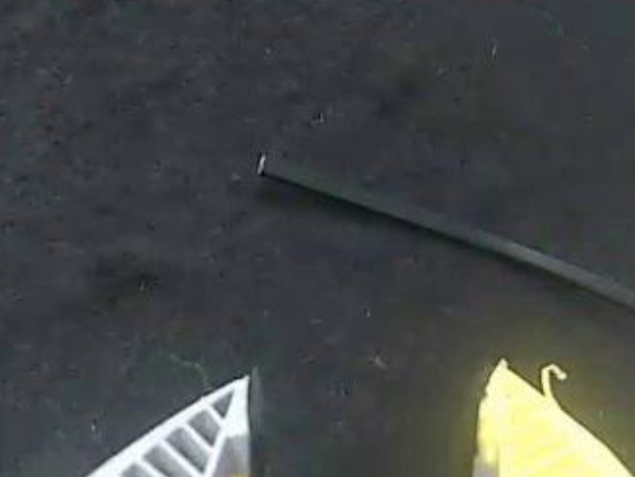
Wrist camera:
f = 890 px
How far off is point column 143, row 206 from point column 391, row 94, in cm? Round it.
8 centimetres.
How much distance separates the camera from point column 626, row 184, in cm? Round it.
24 centimetres.
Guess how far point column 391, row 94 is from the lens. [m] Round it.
0.24 metres.
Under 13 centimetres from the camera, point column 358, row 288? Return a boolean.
False
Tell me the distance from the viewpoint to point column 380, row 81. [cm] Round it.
24 centimetres.
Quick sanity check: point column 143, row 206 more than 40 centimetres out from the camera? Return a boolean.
False
